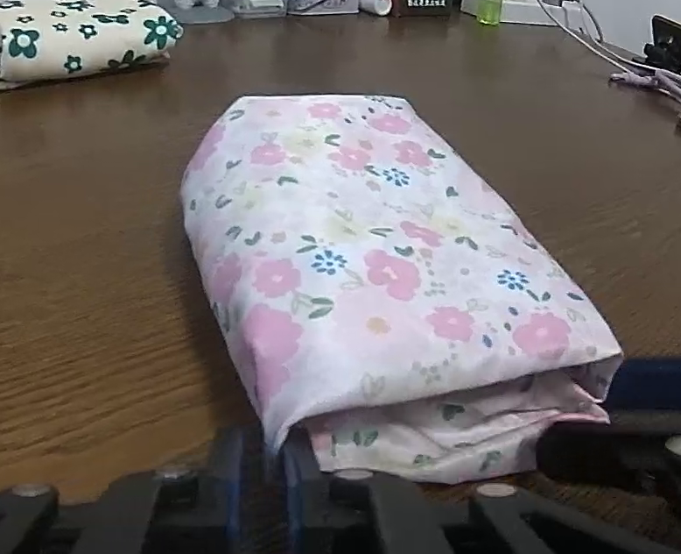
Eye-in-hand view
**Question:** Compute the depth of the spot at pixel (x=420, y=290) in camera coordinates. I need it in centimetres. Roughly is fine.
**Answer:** 18

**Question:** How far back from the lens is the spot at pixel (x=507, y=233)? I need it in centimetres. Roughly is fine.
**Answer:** 21

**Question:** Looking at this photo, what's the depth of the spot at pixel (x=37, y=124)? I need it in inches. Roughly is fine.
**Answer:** 15

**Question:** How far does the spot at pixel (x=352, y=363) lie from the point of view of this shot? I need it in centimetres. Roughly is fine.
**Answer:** 15

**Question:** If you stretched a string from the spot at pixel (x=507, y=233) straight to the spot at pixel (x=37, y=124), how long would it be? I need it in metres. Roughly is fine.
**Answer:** 0.31

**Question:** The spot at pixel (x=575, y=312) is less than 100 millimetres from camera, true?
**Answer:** no

